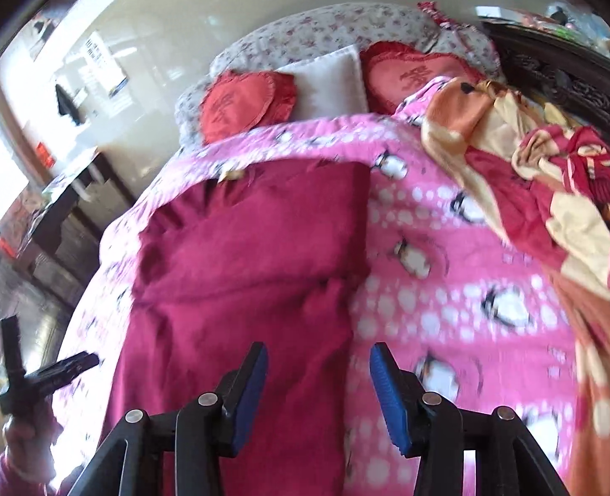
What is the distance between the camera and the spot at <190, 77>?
1.064m

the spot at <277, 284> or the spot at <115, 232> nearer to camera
the spot at <277, 284>

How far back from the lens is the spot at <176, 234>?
0.389m

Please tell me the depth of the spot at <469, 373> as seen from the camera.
0.172m

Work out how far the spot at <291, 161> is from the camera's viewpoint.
0.360m

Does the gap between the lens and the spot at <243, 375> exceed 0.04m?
yes

